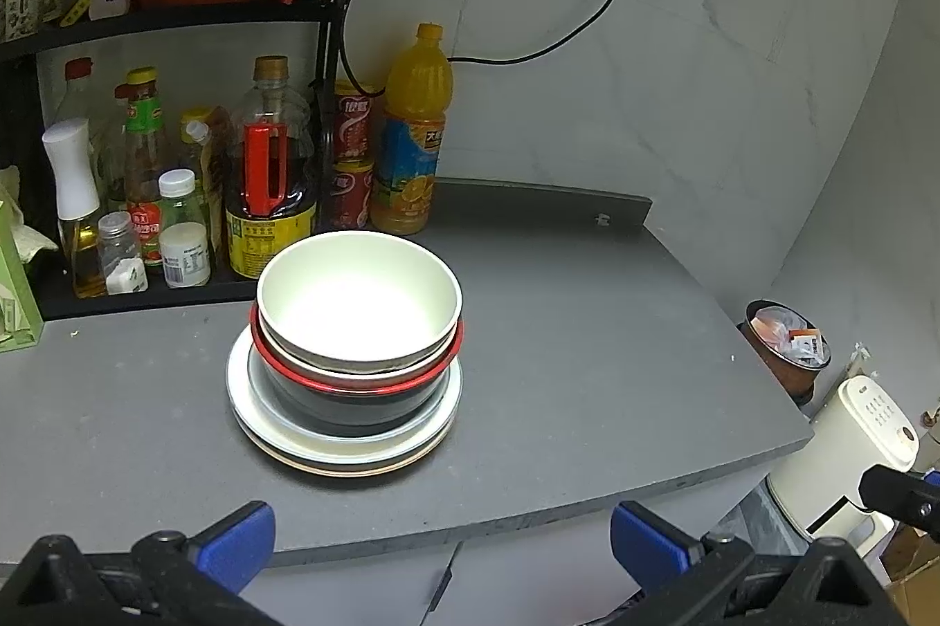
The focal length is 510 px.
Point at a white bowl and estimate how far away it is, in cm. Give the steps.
Position in the image: (347, 300)
Edge pixels: (257, 302), (461, 302)
Apparent size = 461 - 257 = 204 px
Real size ≈ 15.2 cm
Distance = focal length · real size / apparent size = 510 · 15.2 / 204 = 38.0 cm
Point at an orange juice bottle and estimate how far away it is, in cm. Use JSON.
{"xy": [421, 78], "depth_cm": 52.3}
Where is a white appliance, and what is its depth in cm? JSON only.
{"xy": [859, 428], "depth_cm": 61.2}
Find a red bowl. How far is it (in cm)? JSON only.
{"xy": [263, 347], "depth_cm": 34.6}
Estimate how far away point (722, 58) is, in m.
0.650
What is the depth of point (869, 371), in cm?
78.8
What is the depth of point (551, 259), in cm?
70.6
